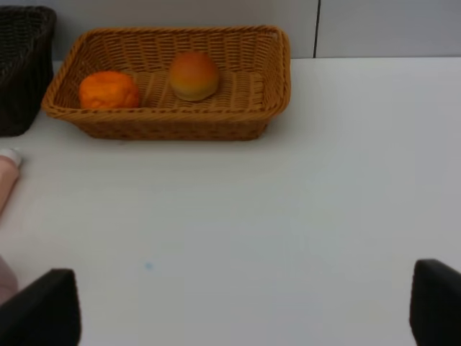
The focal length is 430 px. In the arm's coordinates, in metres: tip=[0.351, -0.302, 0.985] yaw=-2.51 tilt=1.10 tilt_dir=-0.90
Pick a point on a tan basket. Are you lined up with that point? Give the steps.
Tan basket: at (173, 126)
Spot straight below the gripper: below the picture
Error right in the picture: about -0.088 m
Error up in the picture: about 0.325 m
Picture right, in the arm's axes = (cos(yaw), sin(yaw)) = (cos(-2.51), sin(-2.51)) = (-0.807, -0.590)
Picture up, in the arm's axes = (-sin(yaw), cos(yaw)) = (0.590, -0.807)
Move = error right * picture right + error up * picture up = -0.088 * (-0.807, -0.590) + 0.325 * (0.590, -0.807) = (0.263, -0.210) m
Goal = tip + move = (0.351, -0.302) + (0.263, -0.210) = (0.614, -0.512) m
Distance to move = sqrt(0.263^2 + (-0.210)^2) = 0.337 m
Lined up (within 0.02 m)? 0.337 >= 0.02, so no
